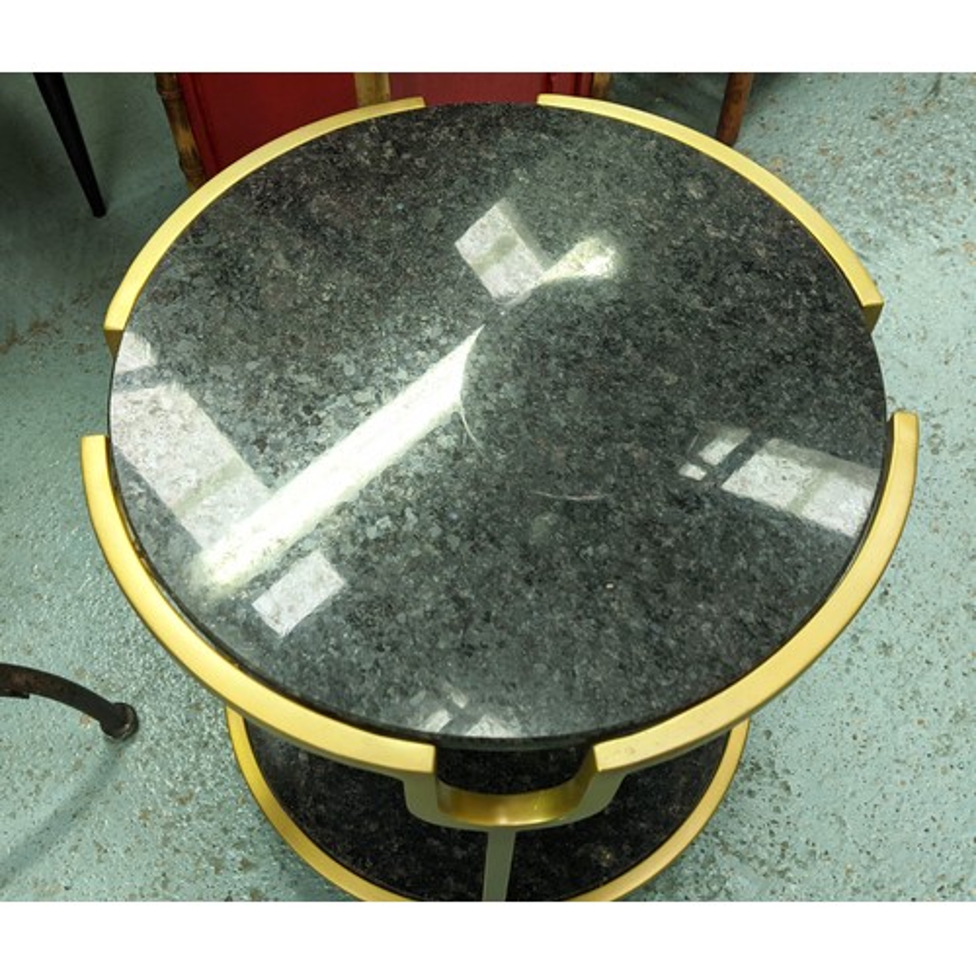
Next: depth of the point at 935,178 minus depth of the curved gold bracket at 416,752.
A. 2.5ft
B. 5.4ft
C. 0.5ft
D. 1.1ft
A. 2.5ft
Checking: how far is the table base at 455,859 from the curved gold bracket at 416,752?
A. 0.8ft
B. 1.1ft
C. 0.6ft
B. 1.1ft
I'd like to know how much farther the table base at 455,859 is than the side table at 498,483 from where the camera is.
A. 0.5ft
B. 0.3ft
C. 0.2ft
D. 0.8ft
D. 0.8ft
